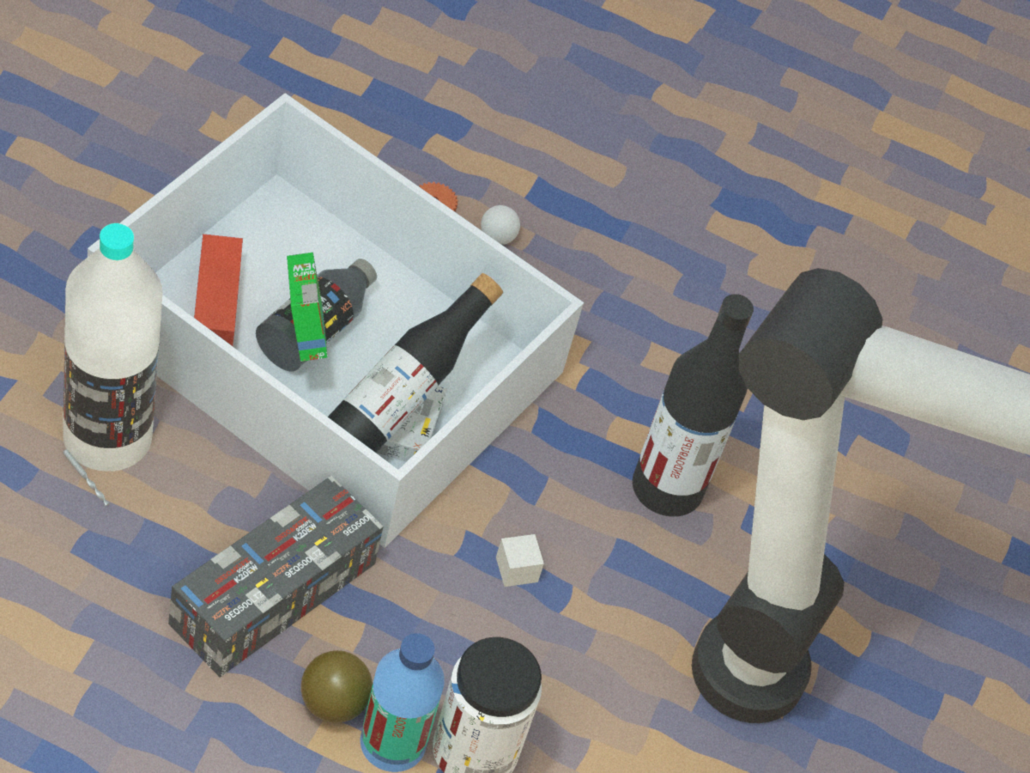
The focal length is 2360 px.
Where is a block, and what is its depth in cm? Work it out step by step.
Position in the image: (219, 284)
Edge pixels: (197, 287), (238, 291)
Span in pixels = sqrt((238 - 197)^2 + (291 - 287)^2) = 41 px
Real span ≈ 4.1 cm
Depth = focal length * real span / span in pixels = 2360 * 4.1 / 41 = 236.0 cm
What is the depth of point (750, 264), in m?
2.63
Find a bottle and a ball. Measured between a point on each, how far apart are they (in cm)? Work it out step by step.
Bottle: at (694, 416), depth ≈ 227.2 cm
Ball: at (336, 686), depth ≈ 215.8 cm
Difference across the image ≈ 41.6 cm
Depth difference = 227.2 - 215.8 = 11.4 cm
Distance = sqrt(difference across the image^2 + depth difference^2) = sqrt(41.6^2 + 11.4^2) = 43.1 cm
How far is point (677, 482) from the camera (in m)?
2.36
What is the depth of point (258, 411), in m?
2.32
